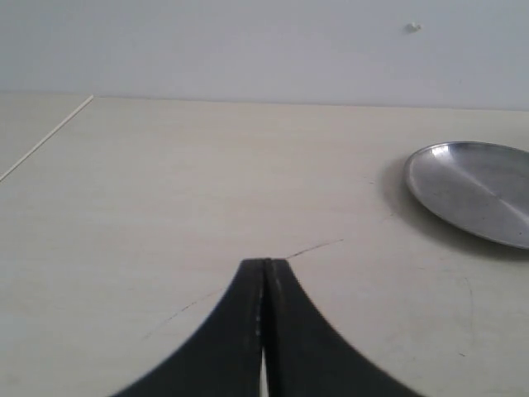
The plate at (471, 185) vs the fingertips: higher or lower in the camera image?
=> The plate at (471, 185) is higher in the camera image.
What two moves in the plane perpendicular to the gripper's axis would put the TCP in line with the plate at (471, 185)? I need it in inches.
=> Move 9.4 in right and 3.9 in down.
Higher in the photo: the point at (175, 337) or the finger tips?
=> The finger tips are higher in the photo.
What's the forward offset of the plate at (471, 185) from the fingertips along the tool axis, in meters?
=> 0.339 m along the approach axis.
